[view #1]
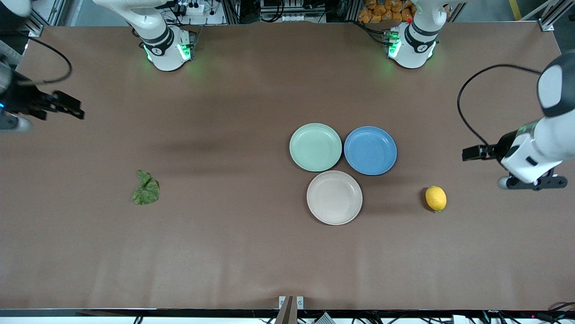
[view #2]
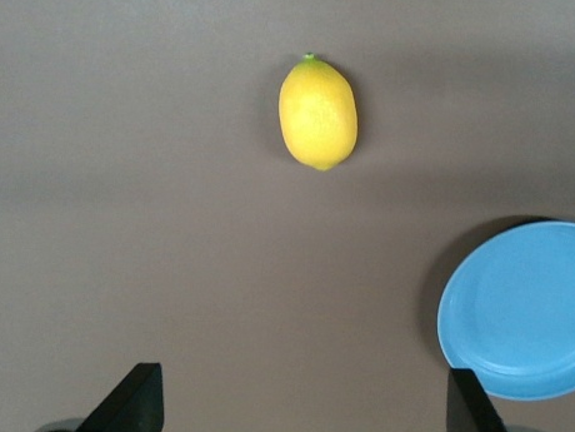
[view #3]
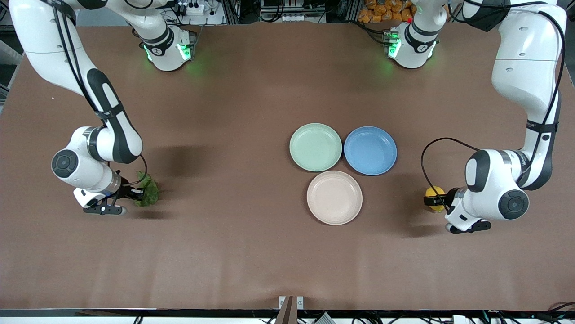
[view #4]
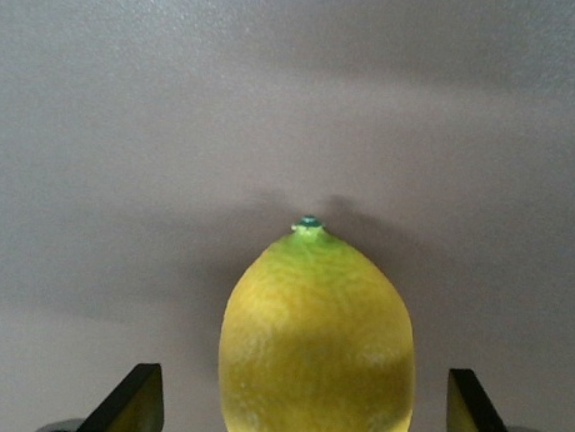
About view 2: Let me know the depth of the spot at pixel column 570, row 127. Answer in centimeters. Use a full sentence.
The photo places the spot at pixel column 570, row 127 at a depth of 40.6 centimetres.
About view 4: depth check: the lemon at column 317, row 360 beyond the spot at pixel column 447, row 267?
No.
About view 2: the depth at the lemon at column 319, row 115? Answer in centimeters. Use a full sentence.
The depth at the lemon at column 319, row 115 is 36.9 centimetres.
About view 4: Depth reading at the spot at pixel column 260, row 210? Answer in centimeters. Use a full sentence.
The spot at pixel column 260, row 210 has a depth from the camera of 17.1 centimetres.
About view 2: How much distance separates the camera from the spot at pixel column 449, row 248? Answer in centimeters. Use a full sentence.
The z-distance from the camera to the spot at pixel column 449, row 248 is 45.8 centimetres.
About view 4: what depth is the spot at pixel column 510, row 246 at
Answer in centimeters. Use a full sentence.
The depth at the spot at pixel column 510, row 246 is 16.3 centimetres.
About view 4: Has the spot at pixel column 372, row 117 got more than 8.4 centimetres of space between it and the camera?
Yes.
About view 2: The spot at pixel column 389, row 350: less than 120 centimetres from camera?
Yes.
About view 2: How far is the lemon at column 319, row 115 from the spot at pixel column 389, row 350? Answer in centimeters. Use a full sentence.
Measured in 3D, the distance from the lemon at column 319, row 115 to the spot at pixel column 389, row 350 is 27.0 centimetres.
